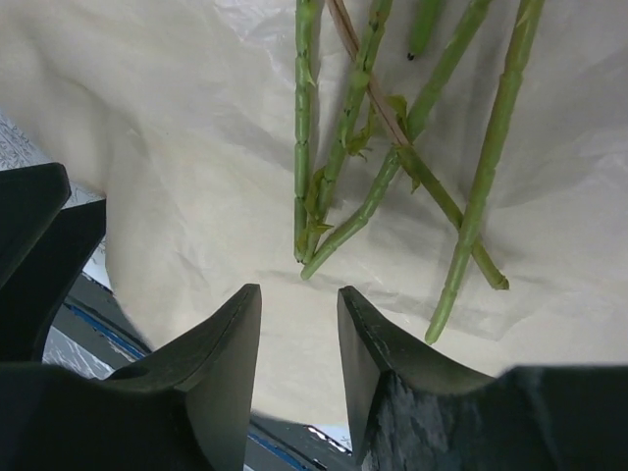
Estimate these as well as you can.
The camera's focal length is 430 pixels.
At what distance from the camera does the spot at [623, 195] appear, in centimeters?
11.8
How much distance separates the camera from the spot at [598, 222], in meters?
0.124
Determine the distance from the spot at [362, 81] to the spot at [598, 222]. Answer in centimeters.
8.0
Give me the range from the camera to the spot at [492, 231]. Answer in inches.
5.5
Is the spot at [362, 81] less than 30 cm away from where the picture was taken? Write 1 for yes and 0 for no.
1
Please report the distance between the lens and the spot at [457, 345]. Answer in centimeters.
17.6
